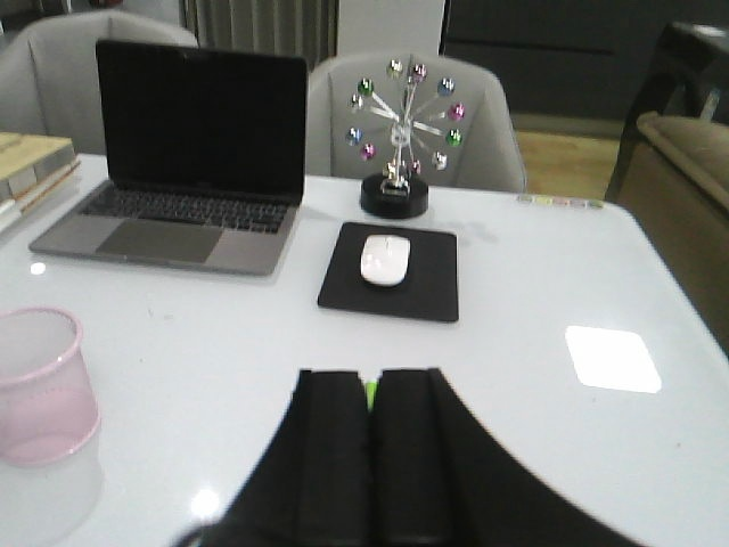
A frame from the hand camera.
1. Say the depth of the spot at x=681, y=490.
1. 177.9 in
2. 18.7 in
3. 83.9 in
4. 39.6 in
2
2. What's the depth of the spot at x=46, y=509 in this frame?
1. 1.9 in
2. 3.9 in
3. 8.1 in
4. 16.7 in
4
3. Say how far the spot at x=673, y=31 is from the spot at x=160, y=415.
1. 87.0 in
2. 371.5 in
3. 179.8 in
1
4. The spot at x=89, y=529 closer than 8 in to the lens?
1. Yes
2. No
2
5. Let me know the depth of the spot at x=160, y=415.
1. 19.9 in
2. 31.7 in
1
